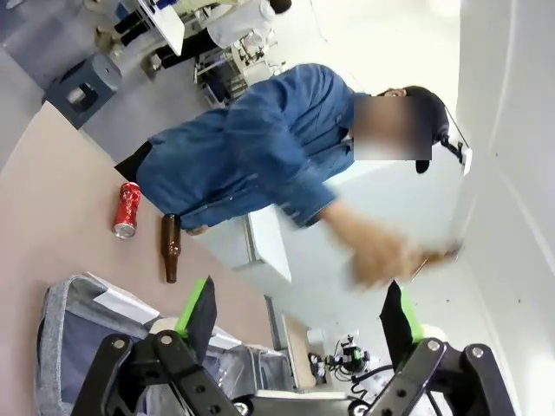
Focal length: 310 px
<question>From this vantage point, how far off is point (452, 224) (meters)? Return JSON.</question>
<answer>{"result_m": 3.1}</answer>
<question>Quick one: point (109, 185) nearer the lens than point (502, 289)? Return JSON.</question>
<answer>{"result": true}</answer>
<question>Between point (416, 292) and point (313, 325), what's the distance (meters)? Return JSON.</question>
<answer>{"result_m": 1.3}</answer>
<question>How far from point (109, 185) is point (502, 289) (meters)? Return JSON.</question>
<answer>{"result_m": 3.1}</answer>
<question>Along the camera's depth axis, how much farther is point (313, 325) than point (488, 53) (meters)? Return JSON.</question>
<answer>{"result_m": 2.0}</answer>
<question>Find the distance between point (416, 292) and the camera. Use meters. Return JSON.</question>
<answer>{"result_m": 3.2}</answer>
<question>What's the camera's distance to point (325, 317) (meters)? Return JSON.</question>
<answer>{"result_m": 3.6}</answer>
